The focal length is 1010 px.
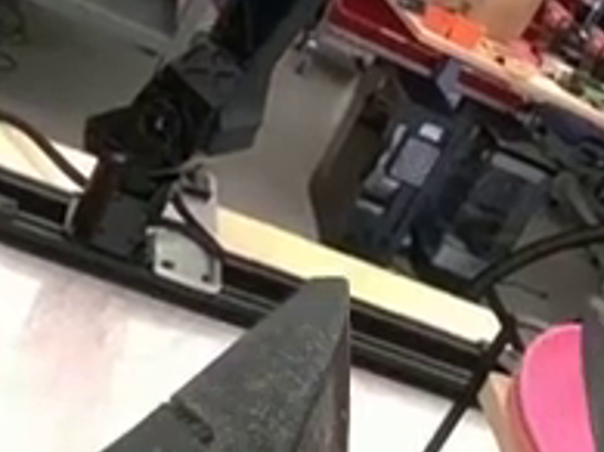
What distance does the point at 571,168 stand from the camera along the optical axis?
3.31 m

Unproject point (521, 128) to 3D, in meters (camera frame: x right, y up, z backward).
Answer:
(0.686, 0.305, -3.082)

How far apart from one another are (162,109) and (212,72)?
4.4 centimetres

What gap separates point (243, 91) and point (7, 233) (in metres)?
0.17

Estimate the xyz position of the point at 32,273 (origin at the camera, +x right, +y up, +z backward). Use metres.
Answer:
(-0.165, -0.028, -0.630)

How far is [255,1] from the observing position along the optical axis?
2.003ft

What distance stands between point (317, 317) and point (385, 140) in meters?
2.74

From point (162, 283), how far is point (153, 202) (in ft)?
0.17

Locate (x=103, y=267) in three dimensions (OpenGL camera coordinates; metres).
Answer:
(-0.127, -0.026, -0.660)

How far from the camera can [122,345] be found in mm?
612

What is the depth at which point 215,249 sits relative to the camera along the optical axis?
2.299ft

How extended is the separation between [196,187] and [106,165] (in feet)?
0.27

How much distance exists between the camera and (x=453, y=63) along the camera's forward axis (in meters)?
2.89

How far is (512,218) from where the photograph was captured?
299.3 centimetres

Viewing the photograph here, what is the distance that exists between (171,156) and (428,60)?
8.023ft

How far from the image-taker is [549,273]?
3202 mm

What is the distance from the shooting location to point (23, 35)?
306.4cm

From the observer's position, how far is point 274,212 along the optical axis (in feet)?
9.58
